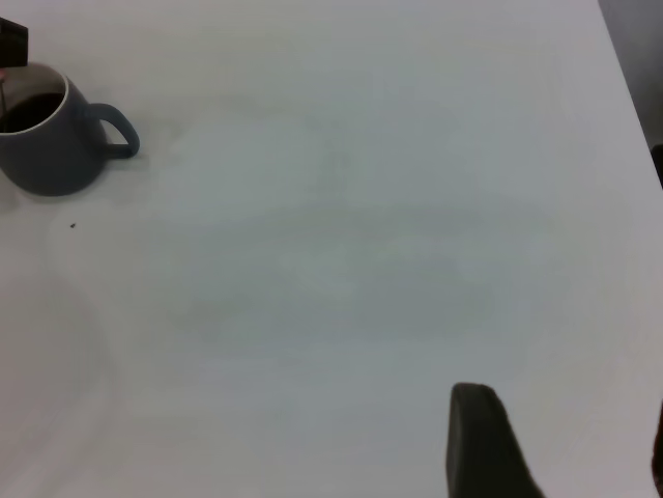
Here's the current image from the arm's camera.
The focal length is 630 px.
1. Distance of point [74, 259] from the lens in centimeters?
54.5 cm
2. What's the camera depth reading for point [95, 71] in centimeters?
65.6 cm
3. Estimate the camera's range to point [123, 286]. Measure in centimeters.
52.9 cm
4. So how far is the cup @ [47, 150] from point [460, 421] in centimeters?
50.8 cm
